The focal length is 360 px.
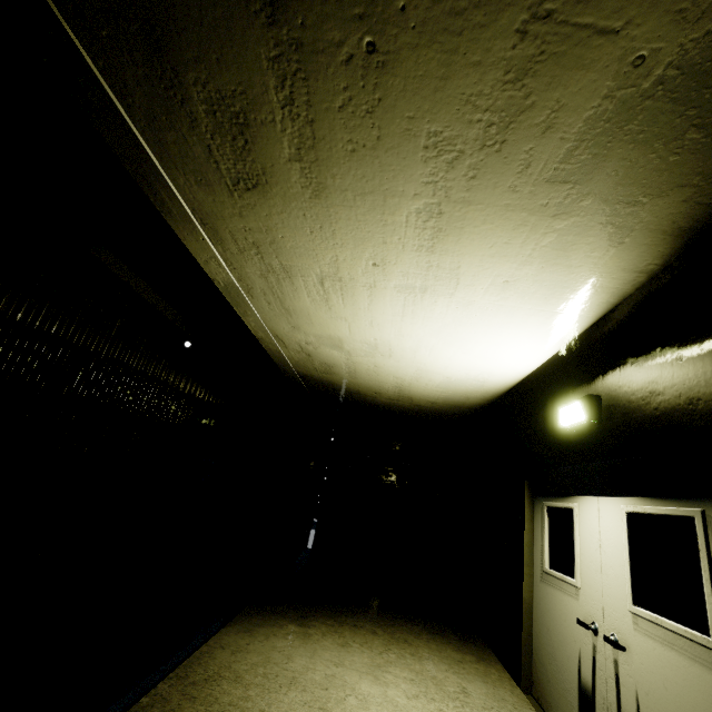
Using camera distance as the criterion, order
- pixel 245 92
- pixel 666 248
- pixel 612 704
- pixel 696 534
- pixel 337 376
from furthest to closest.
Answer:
1. pixel 337 376
2. pixel 612 704
3. pixel 696 534
4. pixel 666 248
5. pixel 245 92

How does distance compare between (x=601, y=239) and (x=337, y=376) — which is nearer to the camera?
(x=601, y=239)

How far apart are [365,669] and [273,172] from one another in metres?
4.88

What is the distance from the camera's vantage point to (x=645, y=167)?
174 centimetres

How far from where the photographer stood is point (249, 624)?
439 centimetres

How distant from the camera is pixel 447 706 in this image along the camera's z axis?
3.46 meters

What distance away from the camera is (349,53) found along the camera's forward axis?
153cm

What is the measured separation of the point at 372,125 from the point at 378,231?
784 mm

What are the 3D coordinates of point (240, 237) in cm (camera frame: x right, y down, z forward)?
(-94, -97, 290)

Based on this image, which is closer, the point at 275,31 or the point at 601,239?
the point at 275,31

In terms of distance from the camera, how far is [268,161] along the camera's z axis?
214 cm

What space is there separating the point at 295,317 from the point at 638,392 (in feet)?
11.0

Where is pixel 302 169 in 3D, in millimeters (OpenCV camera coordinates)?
(-325, -1124, 2146)

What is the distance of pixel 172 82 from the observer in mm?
1797

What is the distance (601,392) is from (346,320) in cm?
265

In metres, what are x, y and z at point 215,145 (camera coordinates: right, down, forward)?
(-0.83, -1.24, 2.10)

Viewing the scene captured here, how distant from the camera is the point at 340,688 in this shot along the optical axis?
3.41m

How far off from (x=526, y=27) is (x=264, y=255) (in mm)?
2284

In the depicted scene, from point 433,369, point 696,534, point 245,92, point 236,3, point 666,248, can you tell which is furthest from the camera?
point 433,369

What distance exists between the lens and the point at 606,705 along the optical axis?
9.50ft

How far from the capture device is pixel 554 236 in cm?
226

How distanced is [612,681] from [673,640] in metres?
0.88

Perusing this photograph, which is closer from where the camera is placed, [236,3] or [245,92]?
[236,3]
